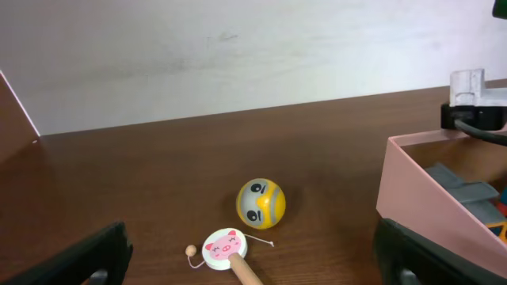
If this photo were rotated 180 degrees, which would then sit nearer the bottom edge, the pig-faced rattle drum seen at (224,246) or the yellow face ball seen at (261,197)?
the yellow face ball
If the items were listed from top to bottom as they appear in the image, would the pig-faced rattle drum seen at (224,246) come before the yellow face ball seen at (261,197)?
no
